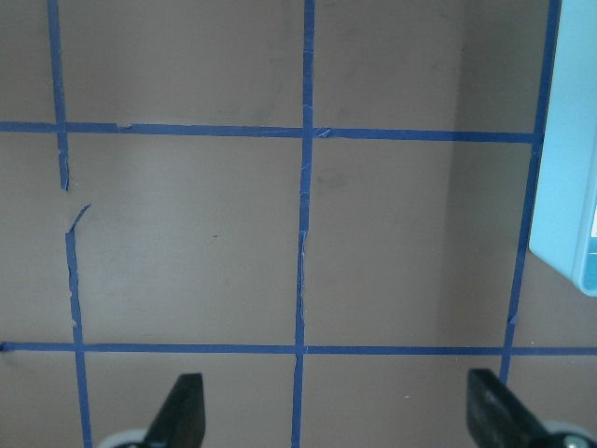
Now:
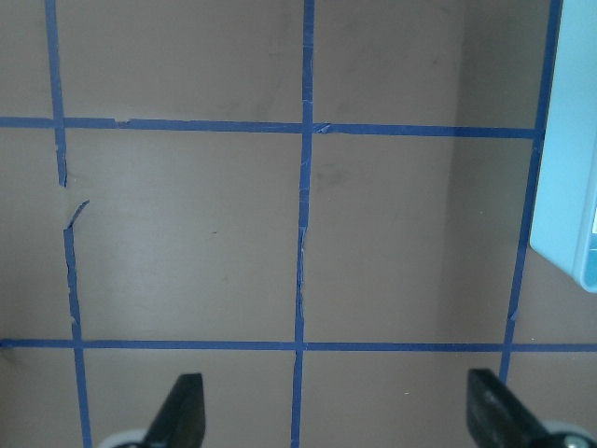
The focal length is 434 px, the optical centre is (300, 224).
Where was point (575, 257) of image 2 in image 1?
[574, 261]
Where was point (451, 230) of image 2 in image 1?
[450, 233]
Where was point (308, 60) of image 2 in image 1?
[308, 65]
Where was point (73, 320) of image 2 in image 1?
[74, 324]
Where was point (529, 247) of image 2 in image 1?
[528, 251]
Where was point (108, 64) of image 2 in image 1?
[110, 70]
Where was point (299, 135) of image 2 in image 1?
[300, 140]
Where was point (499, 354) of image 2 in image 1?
[499, 357]
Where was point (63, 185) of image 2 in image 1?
[65, 189]
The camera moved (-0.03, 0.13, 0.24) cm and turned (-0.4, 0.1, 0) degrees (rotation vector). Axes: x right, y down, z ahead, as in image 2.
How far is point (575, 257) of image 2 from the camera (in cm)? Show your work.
In image 1: (574, 261)
Lens distortion: small
With the camera's turn undone = (574, 261) rotated by (0.4, -0.1, 0) degrees = (573, 258)
Parallax in x = 573 − 575 = -2 px, too small to triangulate
Depth ≈ 38.5 cm
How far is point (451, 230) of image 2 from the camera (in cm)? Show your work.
In image 1: (450, 233)
Lens distortion: small
With the camera's turn undone = (450, 233) rotated by (0.4, -0.1, 0) degrees = (449, 230)
Parallax in x = 449 − 451 = -2 px, too small to triangulate
Depth ≈ 46.7 cm
